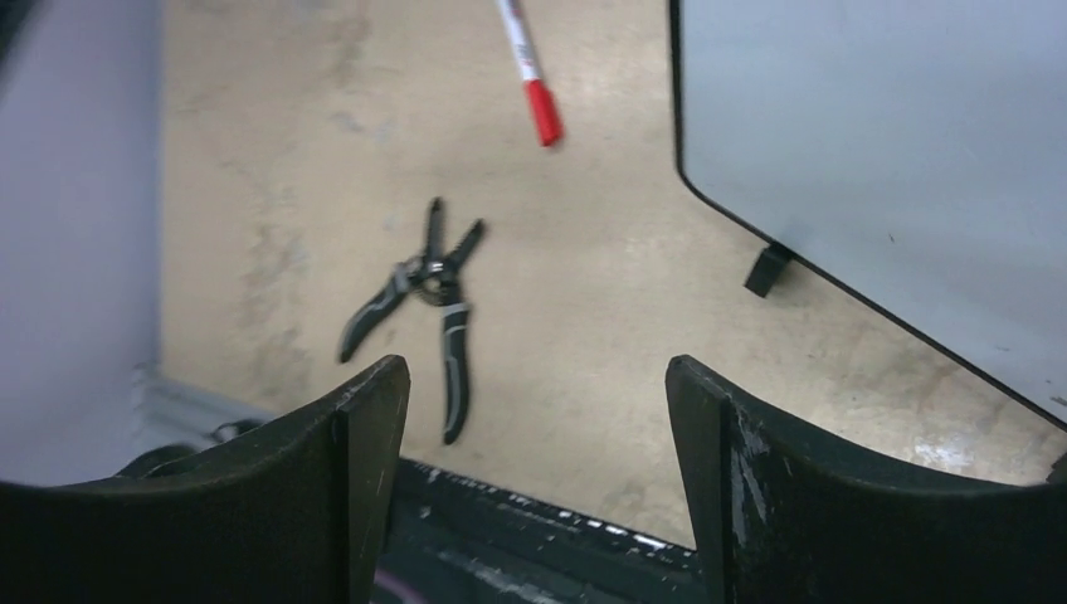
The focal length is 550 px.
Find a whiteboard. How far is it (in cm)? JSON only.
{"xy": [872, 110], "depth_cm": 15.6}
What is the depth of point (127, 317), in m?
0.588
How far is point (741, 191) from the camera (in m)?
0.249
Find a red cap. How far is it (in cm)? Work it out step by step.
Position in the image: (542, 106)
Opposite edges: (534, 81), (554, 142)
Span in the image = sqrt((554 - 534)^2 + (142 - 81)^2) = 64 px
Real span: about 4.1 cm
Depth = focal length * real span / span in the image = 550 * 4.1 / 64 = 35.2 cm
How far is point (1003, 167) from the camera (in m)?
0.140
